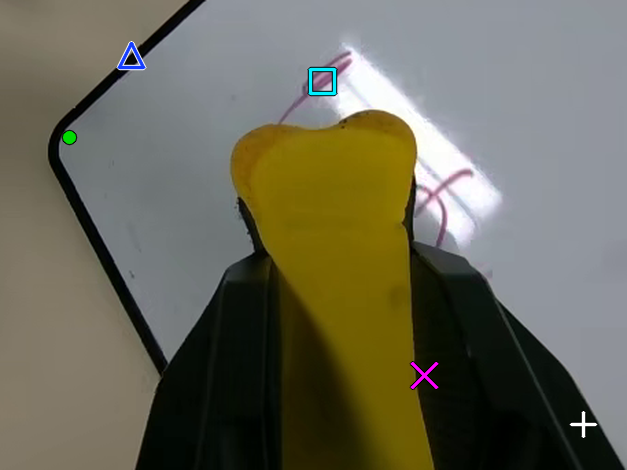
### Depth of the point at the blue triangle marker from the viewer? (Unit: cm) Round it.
18

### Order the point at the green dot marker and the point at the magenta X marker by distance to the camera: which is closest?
point at the magenta X marker

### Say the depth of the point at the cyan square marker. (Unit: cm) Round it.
16

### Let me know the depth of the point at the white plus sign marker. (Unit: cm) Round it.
6

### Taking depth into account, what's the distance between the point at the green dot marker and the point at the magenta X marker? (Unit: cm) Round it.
15

